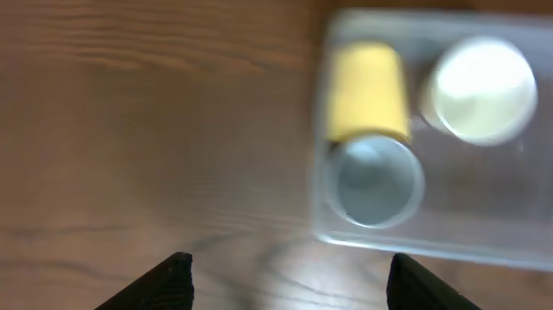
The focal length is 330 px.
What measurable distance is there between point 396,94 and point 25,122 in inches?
16.24

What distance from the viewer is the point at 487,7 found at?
33.5 cm

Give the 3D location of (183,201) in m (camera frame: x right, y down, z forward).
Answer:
(-0.107, 0.054, 0.379)

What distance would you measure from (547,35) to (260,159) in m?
0.332

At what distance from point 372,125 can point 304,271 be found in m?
0.196

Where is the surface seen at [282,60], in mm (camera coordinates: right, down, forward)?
(6, -104, 357)

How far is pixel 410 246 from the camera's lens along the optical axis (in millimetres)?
363

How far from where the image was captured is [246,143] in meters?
0.368

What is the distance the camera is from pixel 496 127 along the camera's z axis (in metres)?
0.262

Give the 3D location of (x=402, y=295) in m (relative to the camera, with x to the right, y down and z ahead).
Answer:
(0.032, 0.036, 0.082)

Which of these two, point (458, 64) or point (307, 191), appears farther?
point (307, 191)

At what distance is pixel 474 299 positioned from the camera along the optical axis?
36.4cm

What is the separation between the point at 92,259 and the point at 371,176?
34.1 centimetres

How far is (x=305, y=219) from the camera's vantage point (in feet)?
1.216

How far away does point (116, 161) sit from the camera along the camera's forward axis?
0.381 meters

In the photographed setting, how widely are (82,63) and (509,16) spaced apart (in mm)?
470

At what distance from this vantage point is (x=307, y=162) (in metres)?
0.365

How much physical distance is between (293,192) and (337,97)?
4.96 inches

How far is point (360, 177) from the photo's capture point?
28.0cm

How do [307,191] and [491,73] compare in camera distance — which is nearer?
[491,73]
